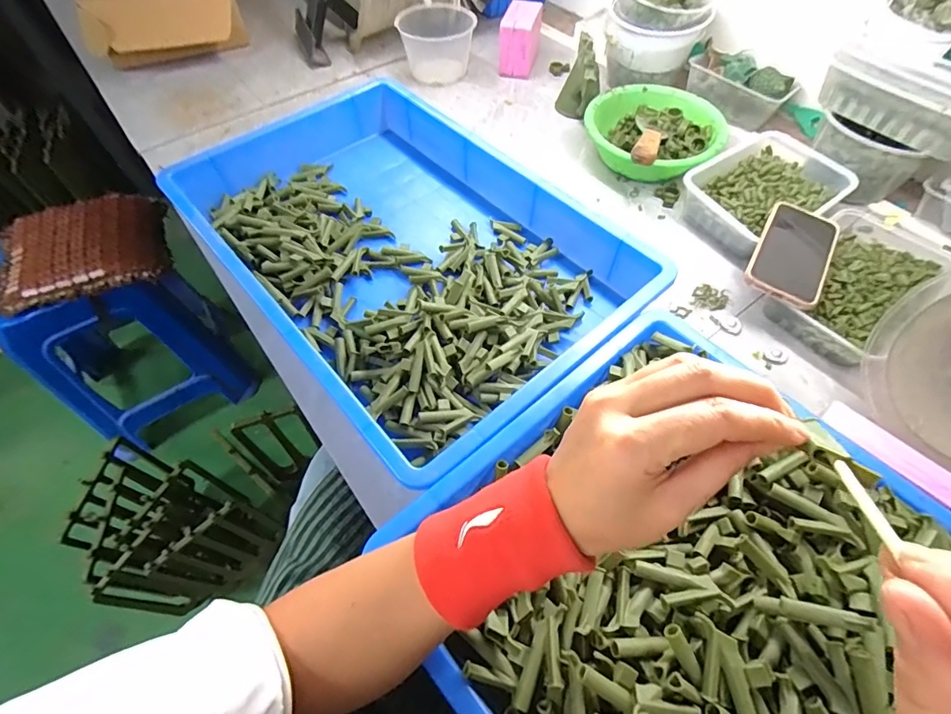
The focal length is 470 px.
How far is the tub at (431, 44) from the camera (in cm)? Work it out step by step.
Endpoints: (394, 22), (477, 22)
Physical size ~ 15.6 cm
Size in the image = 477 - 394 = 83 px
Depth = focal length * physical size / size in the image = 470 * 15.6 / 83 = 88.3 cm
